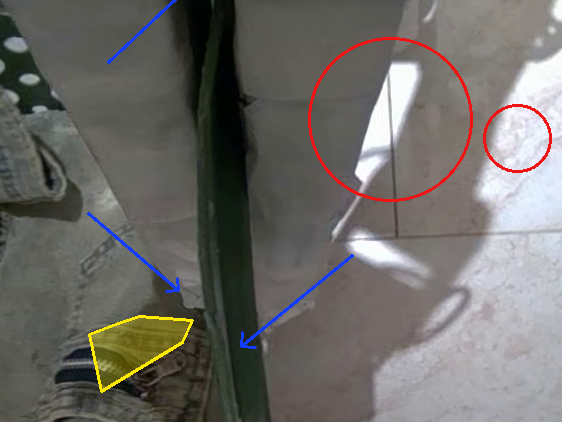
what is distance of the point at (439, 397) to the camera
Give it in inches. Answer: 29.1
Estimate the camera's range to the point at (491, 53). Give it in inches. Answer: 30.7
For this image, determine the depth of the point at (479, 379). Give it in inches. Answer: 29.0
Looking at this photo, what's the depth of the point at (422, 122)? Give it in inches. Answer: 30.6
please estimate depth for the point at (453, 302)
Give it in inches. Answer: 29.5
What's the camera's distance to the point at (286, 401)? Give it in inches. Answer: 29.4
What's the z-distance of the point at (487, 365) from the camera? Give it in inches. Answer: 29.0
